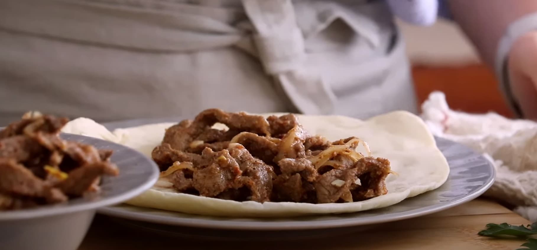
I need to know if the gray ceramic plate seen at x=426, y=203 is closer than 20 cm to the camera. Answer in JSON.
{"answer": false}
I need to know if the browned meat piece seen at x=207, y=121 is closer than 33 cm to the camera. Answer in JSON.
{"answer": false}
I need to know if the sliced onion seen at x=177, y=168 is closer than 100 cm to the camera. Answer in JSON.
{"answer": true}
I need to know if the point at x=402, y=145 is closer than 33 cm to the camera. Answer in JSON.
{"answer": false}
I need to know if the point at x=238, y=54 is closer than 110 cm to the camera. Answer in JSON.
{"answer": true}
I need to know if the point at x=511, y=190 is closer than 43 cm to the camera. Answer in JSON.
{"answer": false}
